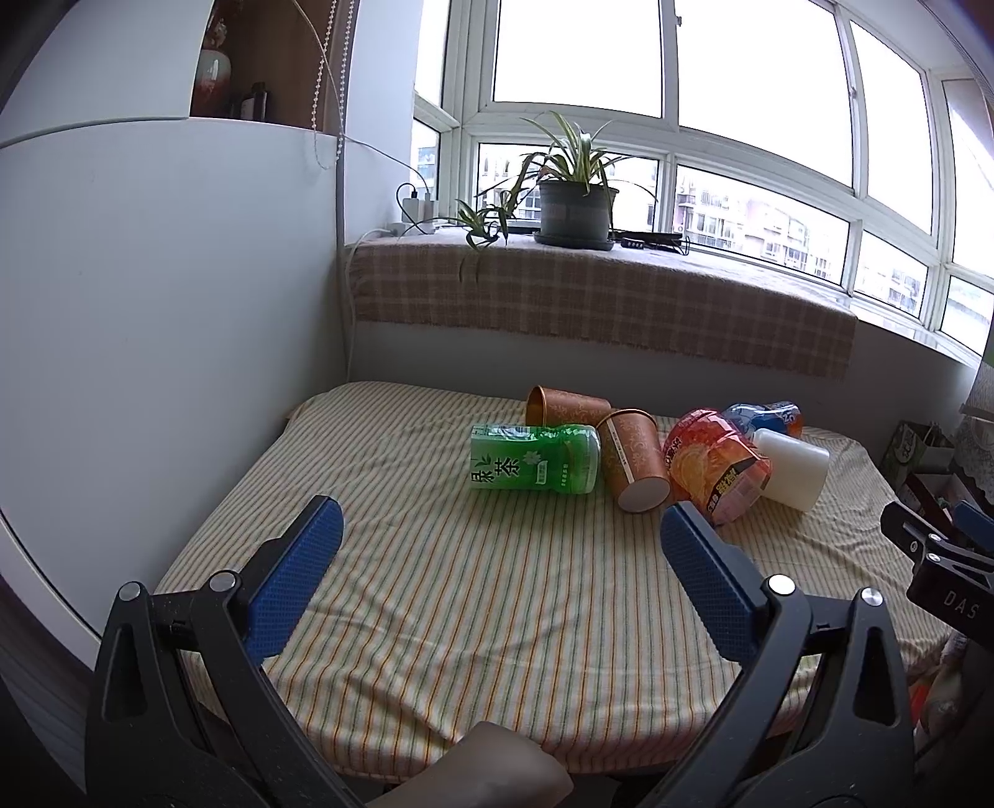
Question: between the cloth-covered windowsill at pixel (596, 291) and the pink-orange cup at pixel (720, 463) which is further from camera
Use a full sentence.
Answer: Seen from the camera, of the cloth-covered windowsill at pixel (596, 291) and the pink-orange cup at pixel (720, 463) the further one is the cloth-covered windowsill.

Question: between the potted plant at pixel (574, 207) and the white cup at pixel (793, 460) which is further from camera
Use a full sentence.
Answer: Seen from the camera, of the potted plant at pixel (574, 207) and the white cup at pixel (793, 460) the further one is the potted plant.

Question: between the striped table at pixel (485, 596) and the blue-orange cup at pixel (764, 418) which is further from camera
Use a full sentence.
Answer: Seen from the camera, of the striped table at pixel (485, 596) and the blue-orange cup at pixel (764, 418) the further one is the blue-orange cup.

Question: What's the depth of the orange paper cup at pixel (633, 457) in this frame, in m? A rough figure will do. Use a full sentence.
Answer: In this image, the depth of the orange paper cup at pixel (633, 457) is roughly 0.33 m.

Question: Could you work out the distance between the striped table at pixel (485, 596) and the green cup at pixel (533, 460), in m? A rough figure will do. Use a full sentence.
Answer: The estimated distance from the green cup at pixel (533, 460) to the striped table at pixel (485, 596) is 0.13 m.

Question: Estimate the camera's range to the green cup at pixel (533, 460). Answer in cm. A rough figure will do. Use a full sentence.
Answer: The green cup at pixel (533, 460) appears at a camera distance of 33 cm.

